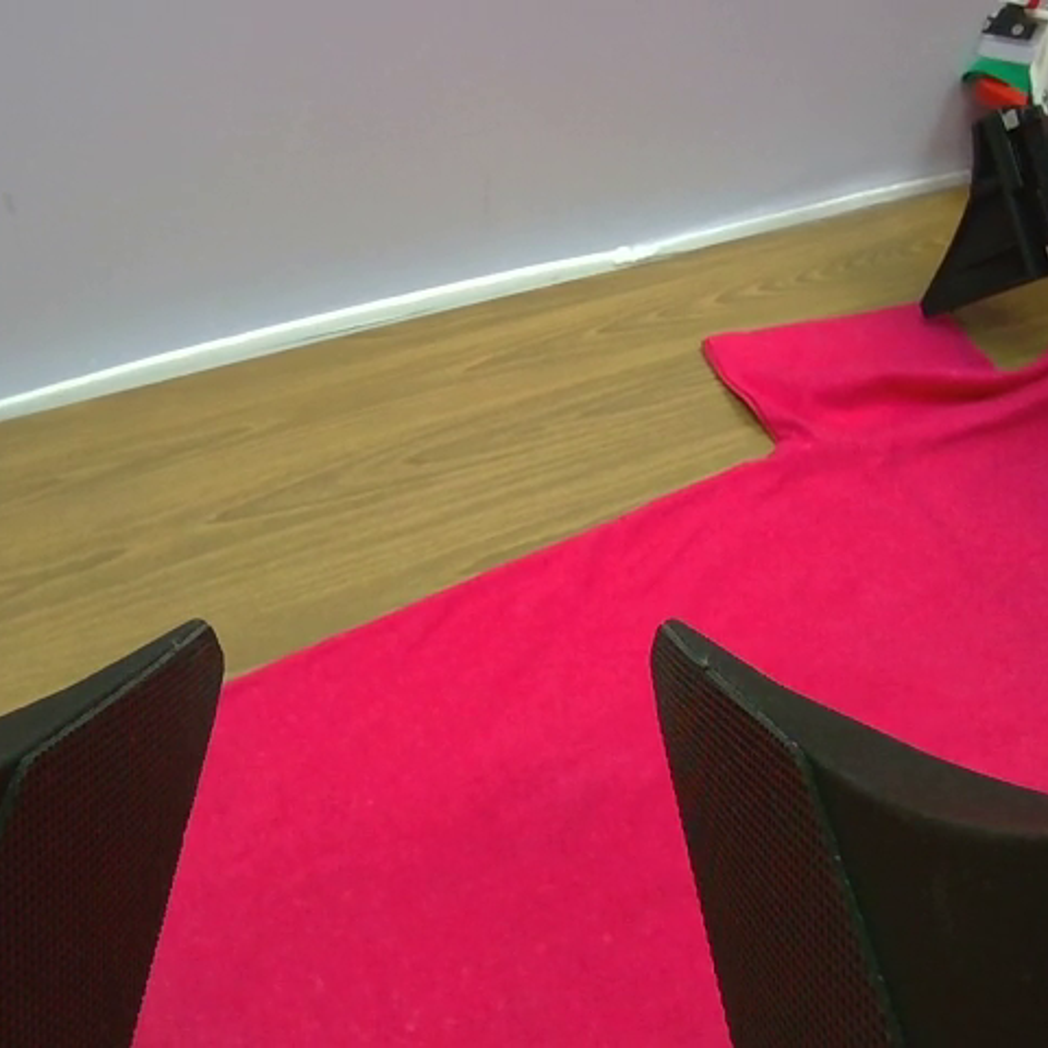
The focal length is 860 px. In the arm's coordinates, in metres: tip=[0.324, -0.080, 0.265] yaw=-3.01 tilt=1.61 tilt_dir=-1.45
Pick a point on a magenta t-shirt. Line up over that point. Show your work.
Magenta t-shirt: pixel (433, 850)
Going straight down, the gripper lands at: (497, 1007)
Offset right in the picture ≈ -0.026 m
Offset up in the picture ≈ 0.062 m
Picture right, in the arm's axes = (cos(yaw), sin(yaw)) = (cos(-3.01), sin(-3.01)) = (-0.991, -0.131)
Picture up, in the arm's axes = (-sin(yaw), cos(yaw)) = (0.131, -0.991)
Move = offset right · picture right + offset up · picture up = -0.026 · (-0.991, -0.131) + 0.062 · (0.131, -0.991) = (0.034, -0.058) m
Target = tip + move = (0.324, -0.080) + (0.034, -0.058) = (0.358, -0.138) m
Distance to move = √(0.034² + (-0.058)²) = 0.067 m
Lined up before the move (within 0.02 m)? 0.067 ≥ 0.02, so no
